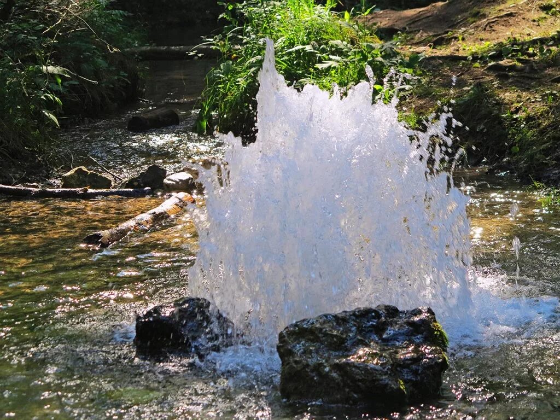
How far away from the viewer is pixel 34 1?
1001 cm

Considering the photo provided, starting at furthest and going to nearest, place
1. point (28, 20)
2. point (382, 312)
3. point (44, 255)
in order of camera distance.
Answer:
point (28, 20)
point (44, 255)
point (382, 312)

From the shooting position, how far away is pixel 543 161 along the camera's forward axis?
748cm

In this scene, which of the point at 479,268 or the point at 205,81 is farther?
the point at 205,81

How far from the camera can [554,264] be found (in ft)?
17.0

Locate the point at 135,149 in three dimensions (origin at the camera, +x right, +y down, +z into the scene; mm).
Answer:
(-2015, -850, 9812)

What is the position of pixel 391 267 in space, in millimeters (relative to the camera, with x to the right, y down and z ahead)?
(722, 372, 4547)

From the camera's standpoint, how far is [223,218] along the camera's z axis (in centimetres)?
451

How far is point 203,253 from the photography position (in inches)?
184

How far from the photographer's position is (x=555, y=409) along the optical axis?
3.27 m

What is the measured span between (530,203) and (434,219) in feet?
6.21

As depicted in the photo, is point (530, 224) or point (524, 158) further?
point (524, 158)

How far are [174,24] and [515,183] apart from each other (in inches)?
791

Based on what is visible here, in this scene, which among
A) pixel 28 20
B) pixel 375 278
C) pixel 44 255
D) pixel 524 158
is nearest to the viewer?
pixel 375 278

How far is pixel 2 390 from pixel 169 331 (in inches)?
36.7

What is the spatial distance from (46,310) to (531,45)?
7848mm

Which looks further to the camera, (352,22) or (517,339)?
(352,22)

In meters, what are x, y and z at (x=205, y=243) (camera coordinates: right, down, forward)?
(-0.49, 0.22, 4.62)

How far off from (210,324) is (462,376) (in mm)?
1468

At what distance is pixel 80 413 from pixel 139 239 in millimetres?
2887

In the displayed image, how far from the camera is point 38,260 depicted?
220 inches

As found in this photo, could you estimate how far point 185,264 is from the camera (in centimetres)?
545

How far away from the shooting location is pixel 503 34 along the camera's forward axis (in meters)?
10.7
